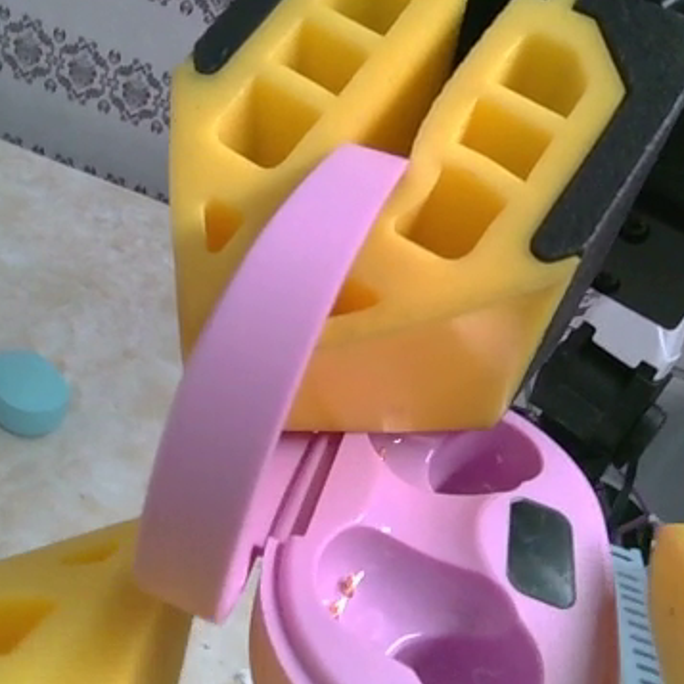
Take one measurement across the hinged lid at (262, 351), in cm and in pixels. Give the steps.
Real span ≈ 4.7 cm
Edge pixels: (169, 603), (338, 150)
Span in pixels = √((338 - 169)² + (603 - 150)²) = 483 px
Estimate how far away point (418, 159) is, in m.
0.091
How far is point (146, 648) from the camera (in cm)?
6.9
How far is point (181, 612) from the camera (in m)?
0.078
